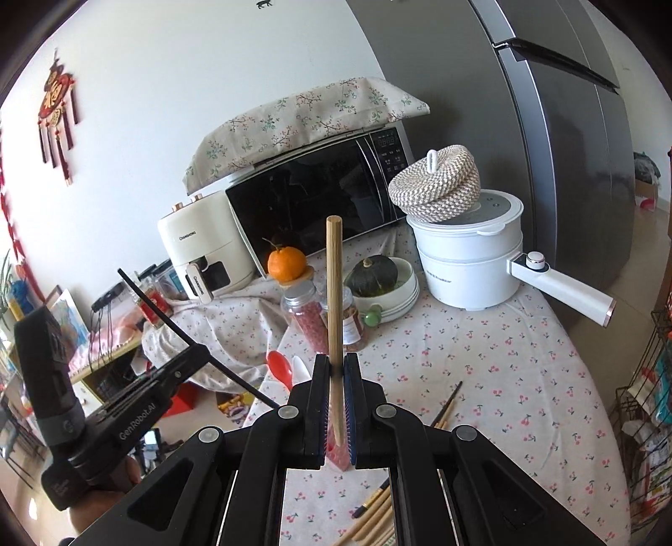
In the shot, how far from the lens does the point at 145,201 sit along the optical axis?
73.2 centimetres

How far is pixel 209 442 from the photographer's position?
6.1 centimetres

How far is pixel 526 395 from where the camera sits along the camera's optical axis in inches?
10.91

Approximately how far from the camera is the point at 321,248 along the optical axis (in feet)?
2.12

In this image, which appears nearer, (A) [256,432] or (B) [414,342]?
(A) [256,432]

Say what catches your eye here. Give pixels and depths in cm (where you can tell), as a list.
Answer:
- long handle (559,290): 28.4 cm
- white spoon (300,370)
- wooden chopstick (334,294)
- dark squash (378,282): 50.2 cm
- pink basket (338,458)

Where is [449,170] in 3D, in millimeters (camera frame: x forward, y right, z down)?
(337, 171, -191)

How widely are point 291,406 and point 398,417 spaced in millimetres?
35

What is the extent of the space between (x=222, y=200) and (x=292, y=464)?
0.73 meters

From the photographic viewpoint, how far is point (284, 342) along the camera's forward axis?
58.5 centimetres

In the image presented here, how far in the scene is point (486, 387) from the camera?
0.32m

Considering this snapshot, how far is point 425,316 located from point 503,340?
0.558 ft

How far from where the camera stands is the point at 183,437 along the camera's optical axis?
0.79m

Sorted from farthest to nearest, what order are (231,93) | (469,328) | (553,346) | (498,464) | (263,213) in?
(231,93)
(263,213)
(469,328)
(553,346)
(498,464)

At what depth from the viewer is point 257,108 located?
445mm

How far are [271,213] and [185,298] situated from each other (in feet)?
1.39

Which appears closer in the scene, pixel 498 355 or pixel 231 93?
pixel 498 355

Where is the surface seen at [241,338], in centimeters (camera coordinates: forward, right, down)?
(70.4, -27.7, 12.4)
